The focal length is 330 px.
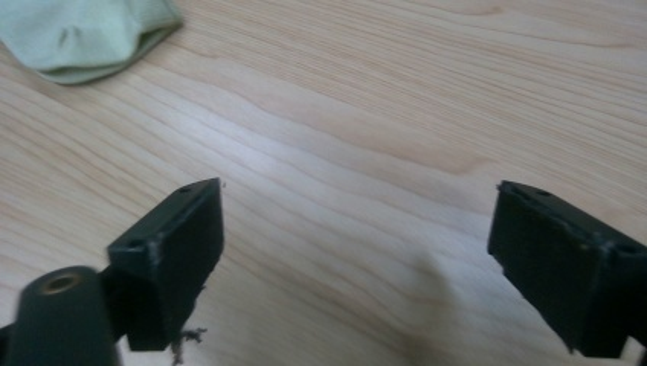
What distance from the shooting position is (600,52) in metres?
0.166

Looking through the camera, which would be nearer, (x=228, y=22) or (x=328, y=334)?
(x=328, y=334)

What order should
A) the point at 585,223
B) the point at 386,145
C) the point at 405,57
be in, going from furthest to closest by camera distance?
the point at 405,57, the point at 386,145, the point at 585,223

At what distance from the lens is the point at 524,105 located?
0.497 feet

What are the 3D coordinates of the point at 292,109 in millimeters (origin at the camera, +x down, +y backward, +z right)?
(-33, -150, -14)

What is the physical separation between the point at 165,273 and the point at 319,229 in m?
0.067

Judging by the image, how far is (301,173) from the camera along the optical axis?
135 millimetres

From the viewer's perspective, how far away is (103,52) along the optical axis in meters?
0.166

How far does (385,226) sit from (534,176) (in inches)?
2.65

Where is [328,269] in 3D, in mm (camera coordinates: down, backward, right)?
(31, -119, 2)

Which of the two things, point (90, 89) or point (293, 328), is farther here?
point (90, 89)

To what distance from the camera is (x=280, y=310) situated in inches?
4.43

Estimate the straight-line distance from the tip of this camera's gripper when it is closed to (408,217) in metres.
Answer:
0.029

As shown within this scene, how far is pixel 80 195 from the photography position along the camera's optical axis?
131 millimetres

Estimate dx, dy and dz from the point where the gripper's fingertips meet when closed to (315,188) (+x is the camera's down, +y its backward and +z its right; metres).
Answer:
(-0.004, -0.020, -0.012)

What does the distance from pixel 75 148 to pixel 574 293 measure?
177 millimetres

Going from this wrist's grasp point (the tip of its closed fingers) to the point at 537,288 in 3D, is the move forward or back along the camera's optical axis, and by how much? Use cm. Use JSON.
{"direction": "back", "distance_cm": 3.6}

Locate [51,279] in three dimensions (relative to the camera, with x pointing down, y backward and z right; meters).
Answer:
(0.018, -0.060, -0.049)

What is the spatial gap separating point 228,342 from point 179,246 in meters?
0.055

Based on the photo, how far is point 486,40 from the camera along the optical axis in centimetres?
17.0

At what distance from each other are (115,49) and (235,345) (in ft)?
0.506

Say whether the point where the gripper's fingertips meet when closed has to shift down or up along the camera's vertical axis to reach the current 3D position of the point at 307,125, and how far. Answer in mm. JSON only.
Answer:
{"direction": "up", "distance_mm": 31}

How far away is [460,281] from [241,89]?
123 mm

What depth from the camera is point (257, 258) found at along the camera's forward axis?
12.0 centimetres

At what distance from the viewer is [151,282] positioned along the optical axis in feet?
0.206

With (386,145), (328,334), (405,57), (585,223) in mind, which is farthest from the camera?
(405,57)

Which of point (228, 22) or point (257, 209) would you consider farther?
point (228, 22)
